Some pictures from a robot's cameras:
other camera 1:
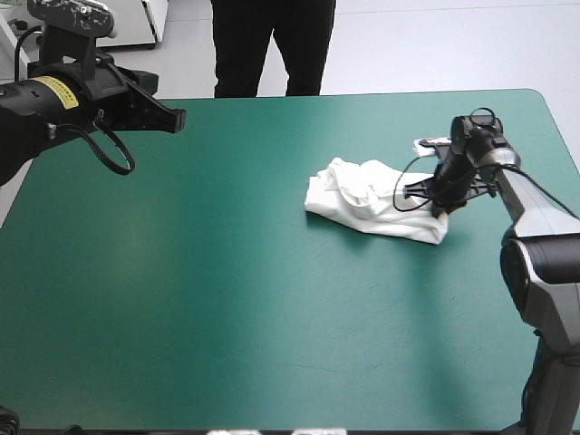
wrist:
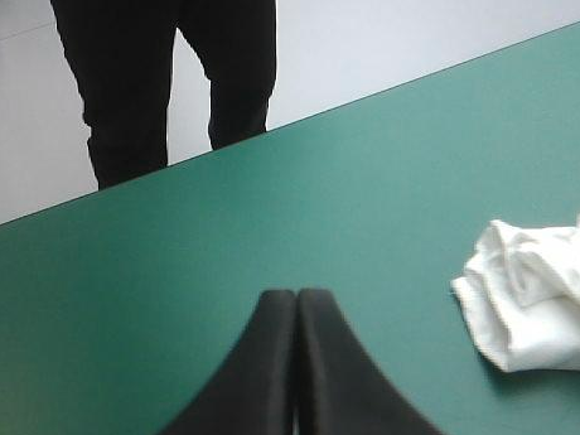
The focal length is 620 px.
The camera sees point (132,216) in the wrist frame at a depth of 2.3 feet.
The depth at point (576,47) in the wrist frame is 2.5 feet.
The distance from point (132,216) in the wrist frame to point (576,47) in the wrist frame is 1.9 feet.
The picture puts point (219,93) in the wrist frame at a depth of 4.3 feet.
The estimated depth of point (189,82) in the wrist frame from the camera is 7.2 feet.
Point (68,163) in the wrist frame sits 6.7 feet from the camera.
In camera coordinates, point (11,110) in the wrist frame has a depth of 7.3 feet.
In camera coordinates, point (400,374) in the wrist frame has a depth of 1.8 feet.
